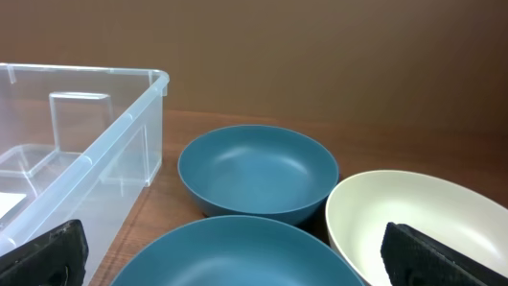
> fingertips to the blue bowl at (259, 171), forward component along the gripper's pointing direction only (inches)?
About 12.4 inches
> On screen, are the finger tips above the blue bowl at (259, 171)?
No
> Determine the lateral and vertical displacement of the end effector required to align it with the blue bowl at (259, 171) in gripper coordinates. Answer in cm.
Right: 2.2 centimetres, then down: 18.3 centimetres
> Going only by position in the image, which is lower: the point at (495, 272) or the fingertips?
The point at (495, 272)
